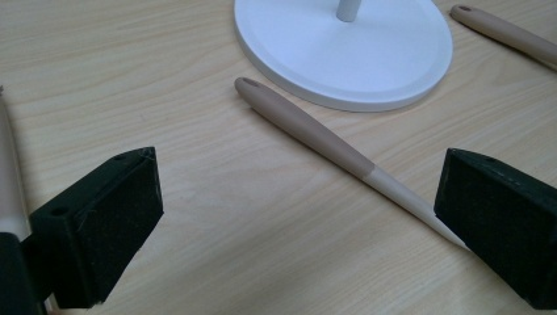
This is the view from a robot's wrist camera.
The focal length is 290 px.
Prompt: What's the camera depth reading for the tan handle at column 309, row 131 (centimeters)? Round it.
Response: 20 centimetres

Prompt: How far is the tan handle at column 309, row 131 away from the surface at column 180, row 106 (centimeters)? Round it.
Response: 10 centimetres

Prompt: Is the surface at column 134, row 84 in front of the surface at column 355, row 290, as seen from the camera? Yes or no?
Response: no

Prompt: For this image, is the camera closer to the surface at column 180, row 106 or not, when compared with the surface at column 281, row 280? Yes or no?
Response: no

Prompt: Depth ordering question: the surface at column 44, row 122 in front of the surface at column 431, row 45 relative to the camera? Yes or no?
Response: yes

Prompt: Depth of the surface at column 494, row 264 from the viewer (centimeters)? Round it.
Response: 7 centimetres

